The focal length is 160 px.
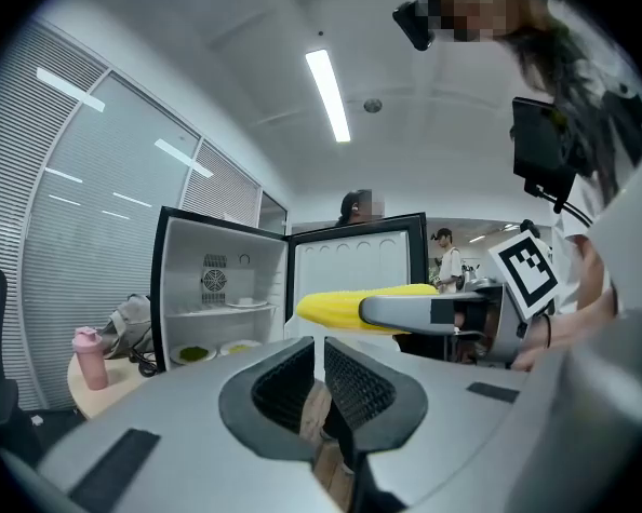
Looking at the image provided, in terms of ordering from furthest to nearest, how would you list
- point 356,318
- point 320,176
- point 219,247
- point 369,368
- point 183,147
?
point 320,176 > point 183,147 > point 219,247 > point 356,318 > point 369,368

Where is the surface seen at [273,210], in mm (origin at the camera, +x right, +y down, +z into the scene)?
(-846, -841, 2814)

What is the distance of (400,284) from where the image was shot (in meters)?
0.330

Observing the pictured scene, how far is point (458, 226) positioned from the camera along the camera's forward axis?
8.333 feet

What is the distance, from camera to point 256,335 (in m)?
0.623

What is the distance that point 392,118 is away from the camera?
1988 mm

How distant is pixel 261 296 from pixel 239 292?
3.62 inches

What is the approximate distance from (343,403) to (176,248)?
62.6 centimetres

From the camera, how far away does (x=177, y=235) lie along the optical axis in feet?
1.304

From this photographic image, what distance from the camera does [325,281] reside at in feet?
1.488

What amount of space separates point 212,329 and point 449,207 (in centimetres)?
328.9

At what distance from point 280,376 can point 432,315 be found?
0.387 feet

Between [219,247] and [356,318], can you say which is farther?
[219,247]

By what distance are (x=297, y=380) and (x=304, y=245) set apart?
1.472ft

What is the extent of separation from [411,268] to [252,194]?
2.278m

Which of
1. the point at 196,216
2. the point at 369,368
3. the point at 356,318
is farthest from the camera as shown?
the point at 196,216

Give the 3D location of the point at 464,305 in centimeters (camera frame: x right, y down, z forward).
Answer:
(11.9, 4.1, 10.8)

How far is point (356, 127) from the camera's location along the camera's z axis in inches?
89.57

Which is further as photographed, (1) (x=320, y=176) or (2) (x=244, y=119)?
(1) (x=320, y=176)

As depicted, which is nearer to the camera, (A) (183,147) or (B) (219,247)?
(B) (219,247)

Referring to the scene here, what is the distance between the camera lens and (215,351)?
439 mm

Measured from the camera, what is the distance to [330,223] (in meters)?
2.933

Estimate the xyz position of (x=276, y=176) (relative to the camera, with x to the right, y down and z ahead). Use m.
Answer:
(-0.774, -1.393, 2.607)
